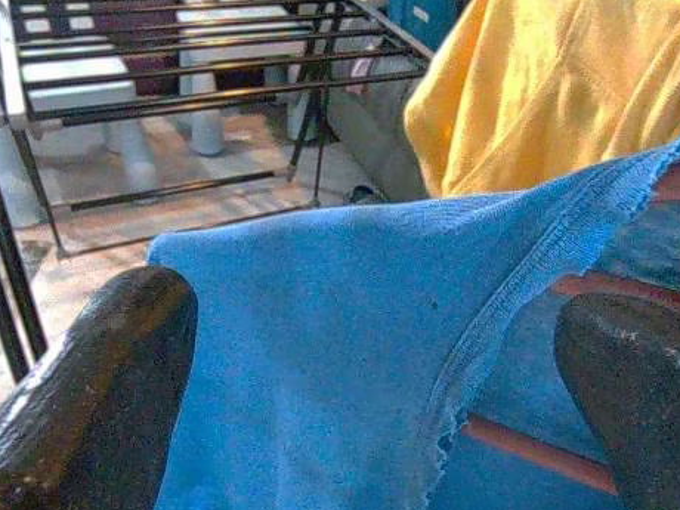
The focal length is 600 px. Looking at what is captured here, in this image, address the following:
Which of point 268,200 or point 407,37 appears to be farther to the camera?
point 268,200

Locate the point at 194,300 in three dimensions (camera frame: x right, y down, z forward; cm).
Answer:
(-2.4, 0.8, 10.0)

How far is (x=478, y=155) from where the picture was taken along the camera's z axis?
410 mm

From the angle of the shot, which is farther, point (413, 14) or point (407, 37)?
point (413, 14)

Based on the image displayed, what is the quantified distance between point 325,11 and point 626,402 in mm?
1088

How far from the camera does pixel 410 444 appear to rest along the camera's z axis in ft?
0.596

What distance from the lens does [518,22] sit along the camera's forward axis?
1.249ft

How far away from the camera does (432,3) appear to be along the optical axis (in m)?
0.980

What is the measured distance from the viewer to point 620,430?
84 mm

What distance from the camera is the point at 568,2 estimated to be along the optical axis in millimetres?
342

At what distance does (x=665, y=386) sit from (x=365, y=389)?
0.381 feet

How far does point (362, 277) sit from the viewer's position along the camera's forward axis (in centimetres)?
16.7

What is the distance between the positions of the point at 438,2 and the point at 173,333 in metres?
0.985

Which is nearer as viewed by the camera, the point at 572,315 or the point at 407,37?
the point at 572,315

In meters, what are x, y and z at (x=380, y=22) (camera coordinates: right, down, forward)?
(0.059, -0.336, 0.888)

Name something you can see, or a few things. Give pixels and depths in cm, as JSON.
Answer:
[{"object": "cloth", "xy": [314, 371], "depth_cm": 18.7}]

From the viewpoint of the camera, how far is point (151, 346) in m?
0.078

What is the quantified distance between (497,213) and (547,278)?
0.067 feet
